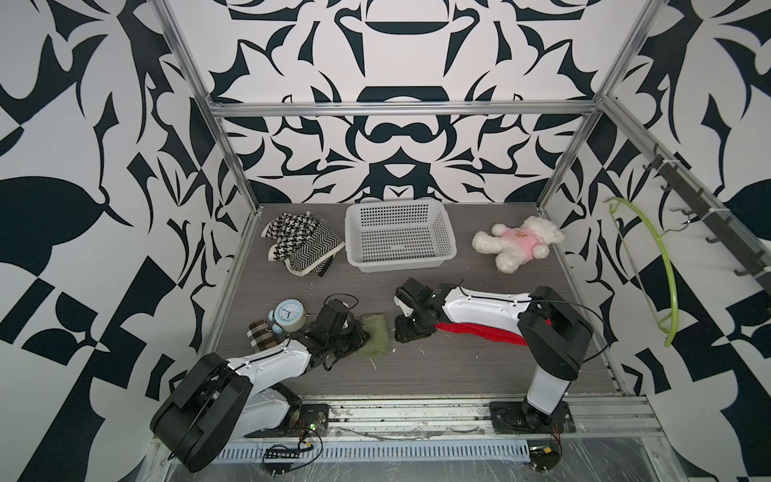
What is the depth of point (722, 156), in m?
0.61
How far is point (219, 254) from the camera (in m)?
1.03
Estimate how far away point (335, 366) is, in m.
0.84
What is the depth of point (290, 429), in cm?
68.1
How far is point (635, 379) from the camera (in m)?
0.82
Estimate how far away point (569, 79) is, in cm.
89.7
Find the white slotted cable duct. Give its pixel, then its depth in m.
(253, 452), 0.714 m
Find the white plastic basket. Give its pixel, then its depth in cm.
(382, 235), 112.0 cm
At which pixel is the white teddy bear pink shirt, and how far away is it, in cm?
(513, 246), 100.6 cm
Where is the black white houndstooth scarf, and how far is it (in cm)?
(304, 242), 96.7 cm
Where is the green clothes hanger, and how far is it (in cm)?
(661, 323), 68.6 cm
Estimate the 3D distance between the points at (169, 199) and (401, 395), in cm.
80.1
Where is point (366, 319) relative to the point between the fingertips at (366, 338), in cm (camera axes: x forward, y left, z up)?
-1.9, 0.0, 6.1
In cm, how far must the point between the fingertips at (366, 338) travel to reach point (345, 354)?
10.0
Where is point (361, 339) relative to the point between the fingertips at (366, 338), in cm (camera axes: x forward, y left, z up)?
-10.5, 0.6, 3.4
